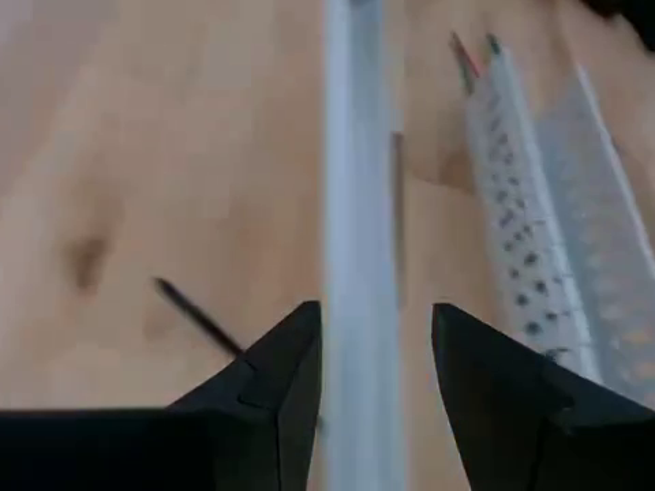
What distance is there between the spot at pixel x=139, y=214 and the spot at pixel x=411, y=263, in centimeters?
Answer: 12.9 cm
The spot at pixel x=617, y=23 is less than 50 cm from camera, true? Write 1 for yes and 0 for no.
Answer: 1
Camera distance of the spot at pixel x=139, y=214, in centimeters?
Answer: 20.1 cm
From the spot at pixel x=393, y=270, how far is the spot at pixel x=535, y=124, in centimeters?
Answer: 15.7 cm
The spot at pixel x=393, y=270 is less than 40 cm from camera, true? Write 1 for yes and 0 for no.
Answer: 1
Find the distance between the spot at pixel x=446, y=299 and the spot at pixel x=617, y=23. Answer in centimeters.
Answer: 34.2 cm
